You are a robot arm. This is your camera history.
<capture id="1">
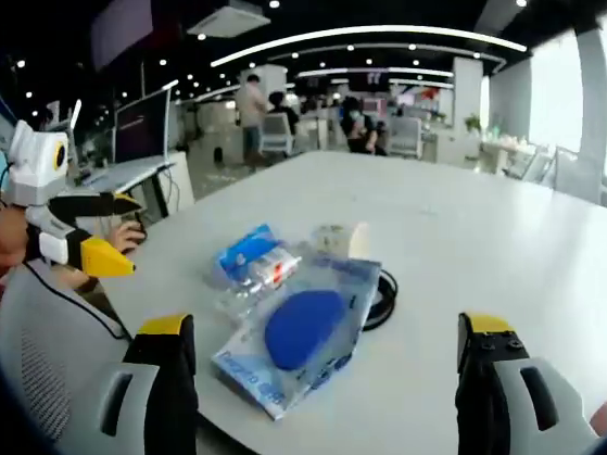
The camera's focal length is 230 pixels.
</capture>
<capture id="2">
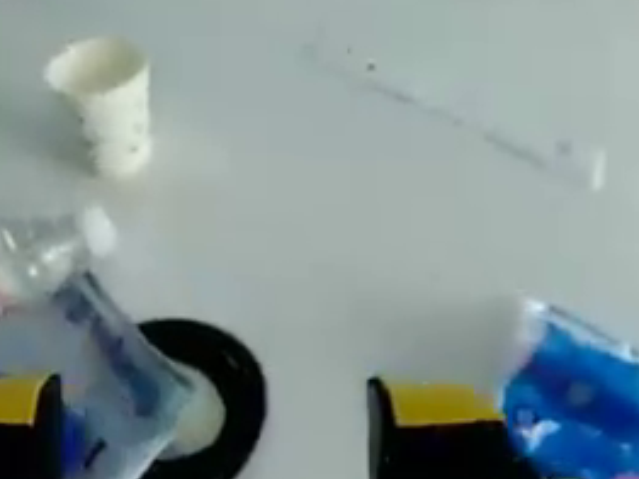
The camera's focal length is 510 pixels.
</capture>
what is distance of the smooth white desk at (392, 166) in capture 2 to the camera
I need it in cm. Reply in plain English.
39.1 centimetres, roughly.

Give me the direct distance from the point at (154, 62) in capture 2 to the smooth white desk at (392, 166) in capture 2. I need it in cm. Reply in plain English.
About 24.7 centimetres.

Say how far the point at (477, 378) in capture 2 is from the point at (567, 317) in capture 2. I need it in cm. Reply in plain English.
I'd say 8.3 centimetres.

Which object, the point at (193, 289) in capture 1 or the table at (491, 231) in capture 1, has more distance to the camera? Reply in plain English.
The table at (491, 231) in capture 1 is the more distant one.

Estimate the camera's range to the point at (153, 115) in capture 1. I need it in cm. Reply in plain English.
Its depth is about 57.3 centimetres.

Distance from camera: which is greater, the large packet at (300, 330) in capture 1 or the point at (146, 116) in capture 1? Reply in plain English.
The point at (146, 116) in capture 1, by depth.

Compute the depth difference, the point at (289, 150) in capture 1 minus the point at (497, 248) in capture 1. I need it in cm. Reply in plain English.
The gap is 250.0 centimetres.

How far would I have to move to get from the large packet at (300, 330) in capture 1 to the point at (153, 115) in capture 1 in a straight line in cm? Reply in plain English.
~75.9 centimetres

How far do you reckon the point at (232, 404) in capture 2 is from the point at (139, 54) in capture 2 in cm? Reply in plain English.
Somewhere around 23.5 centimetres.

